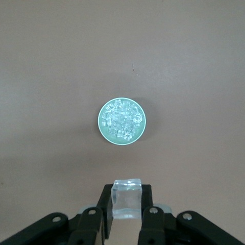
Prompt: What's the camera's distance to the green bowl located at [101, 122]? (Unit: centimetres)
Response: 56.6 centimetres.

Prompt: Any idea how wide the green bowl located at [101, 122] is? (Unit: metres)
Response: 0.137 metres.

